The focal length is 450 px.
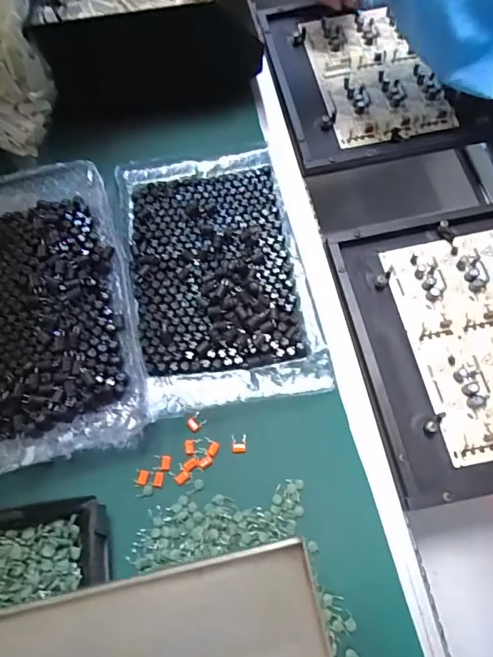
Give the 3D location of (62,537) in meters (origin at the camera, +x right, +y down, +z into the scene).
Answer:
(-0.126, 0.144, 0.310)

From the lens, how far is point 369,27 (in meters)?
0.569

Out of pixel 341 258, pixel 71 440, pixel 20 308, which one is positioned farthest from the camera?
pixel 341 258

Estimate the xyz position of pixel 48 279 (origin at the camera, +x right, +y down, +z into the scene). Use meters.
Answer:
(-0.176, -0.044, 0.402)

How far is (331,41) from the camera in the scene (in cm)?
56.4

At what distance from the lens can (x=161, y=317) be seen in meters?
0.415

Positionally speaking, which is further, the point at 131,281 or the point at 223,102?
the point at 223,102

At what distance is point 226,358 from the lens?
40.2 cm

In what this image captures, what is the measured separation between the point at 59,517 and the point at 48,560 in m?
0.027

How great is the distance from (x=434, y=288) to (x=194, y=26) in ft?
1.149

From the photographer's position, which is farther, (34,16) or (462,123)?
(462,123)

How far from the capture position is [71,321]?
1.278 ft

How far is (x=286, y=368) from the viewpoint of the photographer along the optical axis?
0.397 metres

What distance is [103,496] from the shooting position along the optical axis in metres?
0.365

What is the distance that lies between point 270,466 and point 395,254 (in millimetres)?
239

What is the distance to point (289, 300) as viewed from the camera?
16.40 inches

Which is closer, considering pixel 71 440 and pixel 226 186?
pixel 71 440

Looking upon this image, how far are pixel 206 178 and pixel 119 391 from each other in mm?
244

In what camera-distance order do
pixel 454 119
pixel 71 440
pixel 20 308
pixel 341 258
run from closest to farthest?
pixel 71 440, pixel 20 308, pixel 341 258, pixel 454 119

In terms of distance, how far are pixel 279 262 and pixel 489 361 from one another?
0.687ft

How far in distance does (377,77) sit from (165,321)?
39.4 centimetres

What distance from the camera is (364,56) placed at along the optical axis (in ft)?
1.820

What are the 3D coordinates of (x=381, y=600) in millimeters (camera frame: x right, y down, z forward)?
(103, 209, 347)
